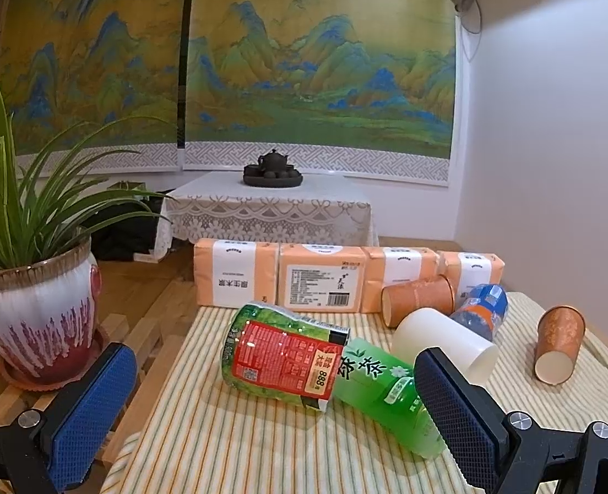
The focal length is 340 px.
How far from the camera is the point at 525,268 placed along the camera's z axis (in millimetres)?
1233

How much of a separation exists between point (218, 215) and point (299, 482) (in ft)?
3.274

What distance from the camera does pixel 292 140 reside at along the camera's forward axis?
5.661 feet

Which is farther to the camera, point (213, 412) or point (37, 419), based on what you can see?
point (213, 412)

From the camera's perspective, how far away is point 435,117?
1.697 meters

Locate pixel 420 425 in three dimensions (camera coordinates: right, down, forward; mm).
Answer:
(89, 132, 217)

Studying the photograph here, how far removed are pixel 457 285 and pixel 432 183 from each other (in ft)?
4.995

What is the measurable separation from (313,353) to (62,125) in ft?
6.997

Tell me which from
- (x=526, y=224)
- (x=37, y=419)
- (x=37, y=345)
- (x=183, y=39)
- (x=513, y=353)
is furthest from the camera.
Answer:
(x=183, y=39)

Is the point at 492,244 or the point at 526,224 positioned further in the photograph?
the point at 492,244

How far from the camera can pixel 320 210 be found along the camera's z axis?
3.678 feet

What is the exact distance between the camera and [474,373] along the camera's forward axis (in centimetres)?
27.4

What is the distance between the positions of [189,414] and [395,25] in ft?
6.384

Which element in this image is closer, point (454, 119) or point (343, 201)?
point (343, 201)

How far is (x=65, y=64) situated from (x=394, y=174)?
2.074 metres

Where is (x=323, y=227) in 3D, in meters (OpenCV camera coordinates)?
(0.066, -0.064, 1.138)

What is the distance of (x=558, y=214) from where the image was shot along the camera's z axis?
3.349 ft

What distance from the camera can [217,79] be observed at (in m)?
1.589

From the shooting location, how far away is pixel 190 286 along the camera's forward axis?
45.31 inches

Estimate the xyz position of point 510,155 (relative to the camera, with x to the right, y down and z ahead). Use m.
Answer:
(0.969, -0.420, 1.327)

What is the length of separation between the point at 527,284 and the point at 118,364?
4.962 feet

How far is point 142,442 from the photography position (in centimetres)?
22.3

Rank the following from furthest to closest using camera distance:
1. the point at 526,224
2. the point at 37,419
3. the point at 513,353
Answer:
the point at 526,224, the point at 513,353, the point at 37,419
